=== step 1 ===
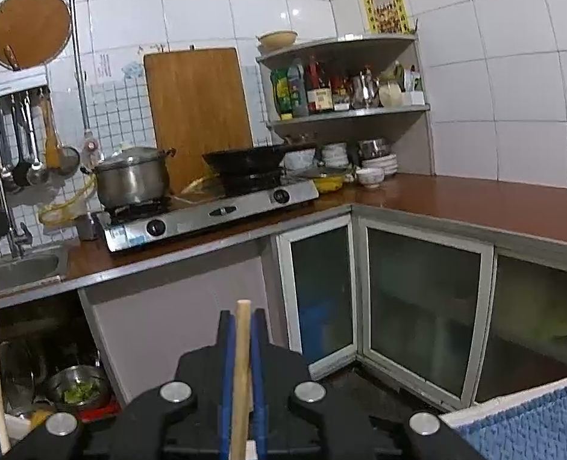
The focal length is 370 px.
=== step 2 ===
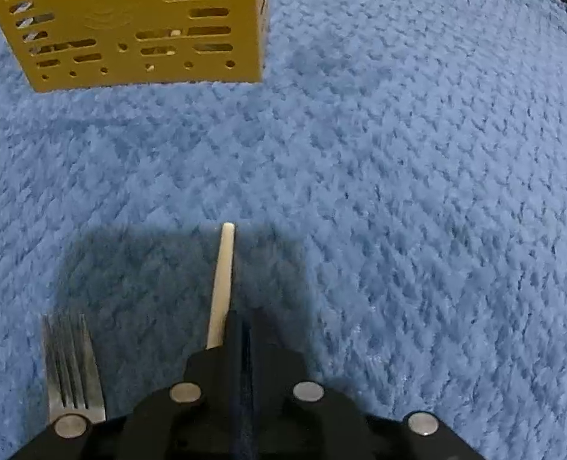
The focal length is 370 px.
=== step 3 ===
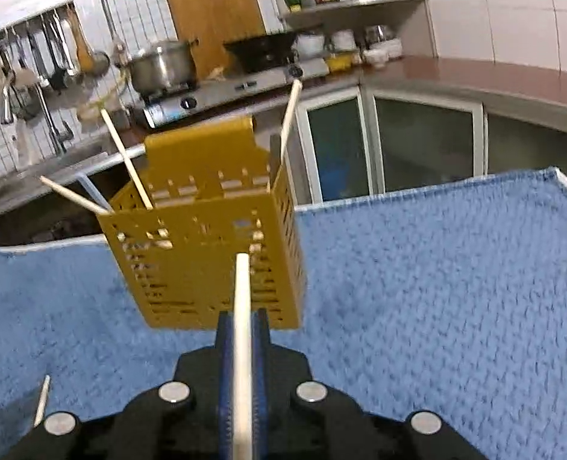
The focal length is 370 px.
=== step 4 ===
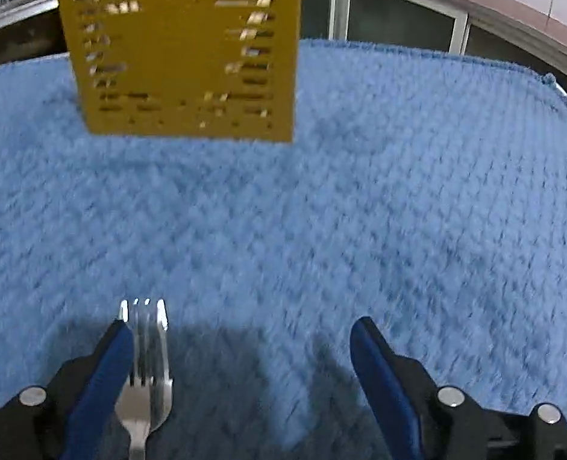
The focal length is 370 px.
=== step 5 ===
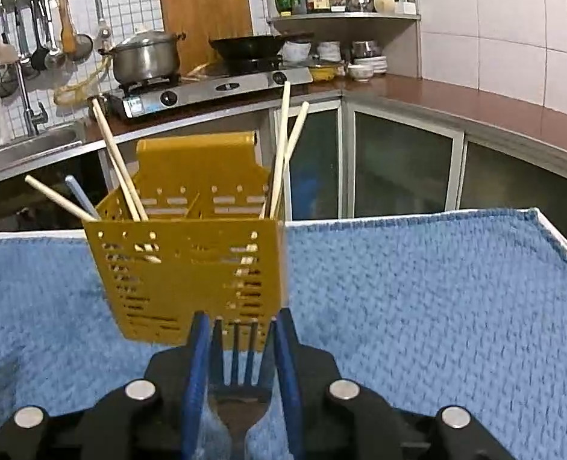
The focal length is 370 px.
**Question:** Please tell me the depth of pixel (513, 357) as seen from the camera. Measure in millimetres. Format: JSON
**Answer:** {"value_mm": 275}

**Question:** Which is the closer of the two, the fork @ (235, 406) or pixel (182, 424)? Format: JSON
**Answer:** {"value": "pixel (182, 424)"}

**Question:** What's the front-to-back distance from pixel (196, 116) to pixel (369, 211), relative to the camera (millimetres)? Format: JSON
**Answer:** {"value_mm": 429}

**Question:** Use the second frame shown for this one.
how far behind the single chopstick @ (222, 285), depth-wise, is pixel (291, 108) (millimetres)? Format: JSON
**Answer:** {"value_mm": 49}

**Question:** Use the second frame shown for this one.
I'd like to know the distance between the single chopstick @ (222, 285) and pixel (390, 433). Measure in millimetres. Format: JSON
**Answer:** {"value_mm": 77}

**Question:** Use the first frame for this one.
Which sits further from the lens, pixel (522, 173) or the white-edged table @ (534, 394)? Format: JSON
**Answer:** {"value": "pixel (522, 173)"}

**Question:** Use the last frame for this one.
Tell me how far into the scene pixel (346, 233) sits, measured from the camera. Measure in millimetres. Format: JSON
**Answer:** {"value_mm": 468}

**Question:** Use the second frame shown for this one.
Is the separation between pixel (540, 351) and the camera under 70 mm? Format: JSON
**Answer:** {"value": false}

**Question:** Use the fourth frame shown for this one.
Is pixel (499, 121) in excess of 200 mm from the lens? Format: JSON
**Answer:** {"value": true}

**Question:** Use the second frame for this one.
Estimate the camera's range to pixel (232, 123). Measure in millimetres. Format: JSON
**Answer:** {"value_mm": 172}

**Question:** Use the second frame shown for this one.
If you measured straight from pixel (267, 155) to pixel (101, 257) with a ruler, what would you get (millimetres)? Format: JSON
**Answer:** {"value_mm": 83}

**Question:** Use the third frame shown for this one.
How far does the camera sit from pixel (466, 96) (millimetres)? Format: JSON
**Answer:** {"value_mm": 946}

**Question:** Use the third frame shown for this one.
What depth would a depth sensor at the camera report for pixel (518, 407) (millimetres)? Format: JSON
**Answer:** {"value_mm": 197}

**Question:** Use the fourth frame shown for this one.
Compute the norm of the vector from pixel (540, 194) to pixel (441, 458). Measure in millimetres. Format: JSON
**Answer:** {"value_mm": 248}

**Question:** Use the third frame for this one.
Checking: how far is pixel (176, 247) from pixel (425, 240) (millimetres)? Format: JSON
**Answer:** {"value_mm": 260}

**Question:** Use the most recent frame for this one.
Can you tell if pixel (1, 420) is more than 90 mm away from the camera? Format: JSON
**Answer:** {"value": true}

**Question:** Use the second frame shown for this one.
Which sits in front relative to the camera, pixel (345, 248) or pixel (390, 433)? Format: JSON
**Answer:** {"value": "pixel (390, 433)"}

